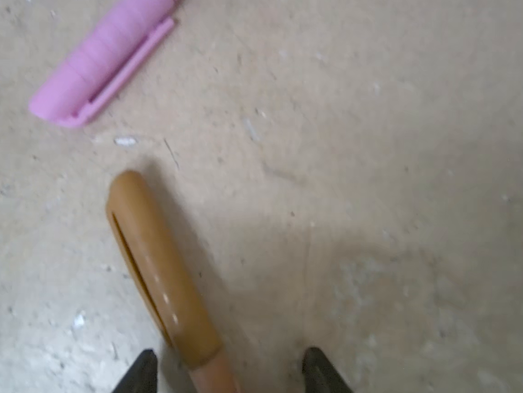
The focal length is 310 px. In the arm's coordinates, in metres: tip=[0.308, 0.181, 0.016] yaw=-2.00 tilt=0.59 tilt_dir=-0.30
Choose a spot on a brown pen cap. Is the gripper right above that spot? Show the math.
Brown pen cap: pixel (139, 225)
Spot straight below the gripper: (224, 368)
Error right in the image ≈ -0.025 m
Error up in the image ≈ 0.041 m
Image right, in the arm's axes = (cos(yaw), sin(yaw)) = (cos(-2.00), sin(-2.00)) = (-0.416, -0.909)
Image up, in the arm's axes = (-sin(yaw), cos(yaw)) = (0.909, -0.416)
Move = error right × image right + error up × image up = -0.025 × (-0.416, -0.909) + 0.041 × (0.909, -0.416) = (0.048, 0.006) m
New position = tip + move = (0.308, 0.181) + (0.048, 0.006) = (0.356, 0.187) m
Distance to move = √(0.048² + 0.006²) = 0.048 m
Lined up (within 0.02 m)? 0.048 ≥ 0.02, so no
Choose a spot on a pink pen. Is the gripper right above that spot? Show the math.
Pink pen: pixel (106, 60)
Spot straight below the gripper: (224, 368)
Error right in the image ≈ -0.037 m
Error up in the image ≈ 0.091 m
Image right, in the arm's axes = (cos(yaw), sin(yaw)) = (cos(-2.00), sin(-2.00)) = (-0.416, -0.909)
Image up, in the arm's axes = (-sin(yaw), cos(yaw)) = (0.909, -0.416)
Move = error right × image right + error up × image up = -0.037 × (-0.416, -0.909) + 0.091 × (0.909, -0.416) = (0.098, -0.004) m
New position = tip + move = (0.308, 0.181) + (0.098, -0.004) = (0.406, 0.177) m
Distance to move = √(0.098² + (-0.004)²) = 0.098 m
Lined up (within 0.02 m)? 0.098 ≥ 0.02, so no
